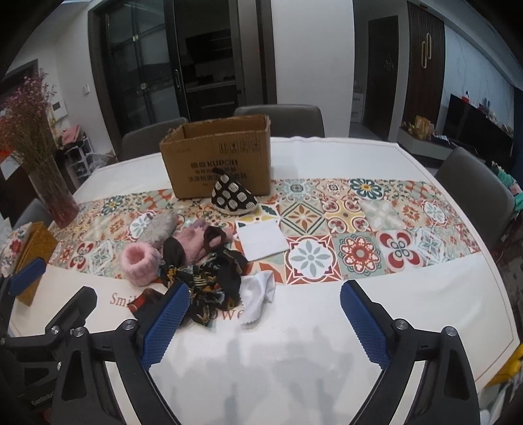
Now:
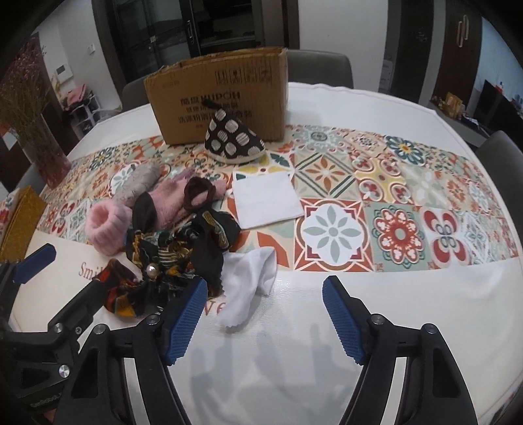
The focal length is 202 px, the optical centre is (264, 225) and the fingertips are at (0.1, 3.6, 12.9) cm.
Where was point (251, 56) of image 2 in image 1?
[245, 133]
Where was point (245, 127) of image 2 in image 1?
[243, 187]
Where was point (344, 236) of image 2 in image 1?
[318, 259]
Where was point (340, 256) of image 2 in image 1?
[317, 272]
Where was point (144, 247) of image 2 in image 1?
[180, 276]
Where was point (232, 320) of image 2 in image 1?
[249, 319]
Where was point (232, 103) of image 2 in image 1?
[231, 168]
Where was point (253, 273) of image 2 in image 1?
[262, 286]
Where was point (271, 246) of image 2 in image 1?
[270, 270]
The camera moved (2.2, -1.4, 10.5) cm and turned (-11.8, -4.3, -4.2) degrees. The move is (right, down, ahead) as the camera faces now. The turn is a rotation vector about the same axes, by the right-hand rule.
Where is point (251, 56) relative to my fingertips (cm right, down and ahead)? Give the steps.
Same point in image 1: (245, 133)
Lens distortion: too large to triangulate
Estimated depth ≈ 19.7 cm
Right of the camera ≈ -1.8 cm
Down from the camera ≈ -22.3 cm
From the fingertips = (right, down, depth) − fingertips = (-1.8, -22.3, 19.7) − (0.1, 3.6, 12.9) = (-1.9, -25.9, 6.8) cm
Between the fingers? no
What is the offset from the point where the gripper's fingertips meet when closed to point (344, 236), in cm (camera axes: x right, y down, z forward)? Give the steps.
Same point in image 1: (318, 259)
Lens distortion: too large to triangulate
Estimated depth ≈ 21.5 cm
Right of the camera ≈ 9.0 cm
Down from the camera ≈ 1.3 cm
From the fingertips = (right, down, depth) − fingertips = (9.0, 1.3, 21.5) − (0.1, 3.6, 12.9) = (8.9, -2.3, 8.6) cm
Between the fingers? no
